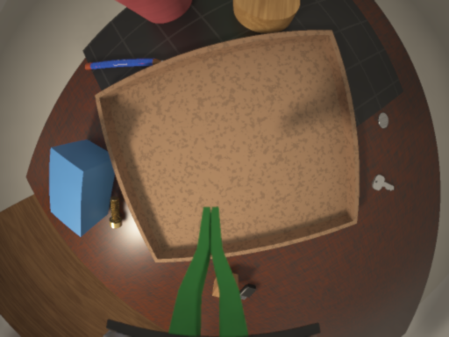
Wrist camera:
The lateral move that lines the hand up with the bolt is 5 inches left.
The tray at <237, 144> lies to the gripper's right.
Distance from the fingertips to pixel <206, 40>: 6 inches.
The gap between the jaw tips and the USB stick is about 7 inches.
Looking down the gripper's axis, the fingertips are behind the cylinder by 4 inches.
